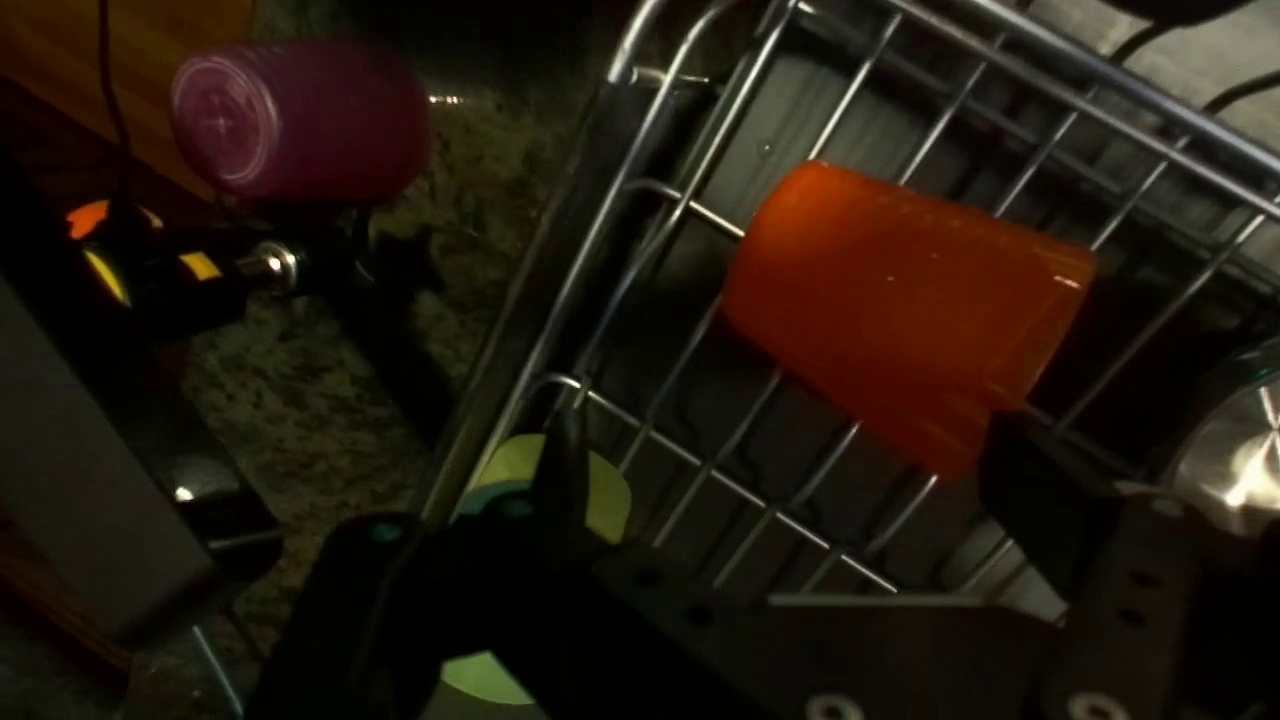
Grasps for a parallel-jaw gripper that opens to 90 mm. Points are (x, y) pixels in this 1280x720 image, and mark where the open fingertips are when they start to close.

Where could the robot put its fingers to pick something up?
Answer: [[829, 420], [982, 182]]

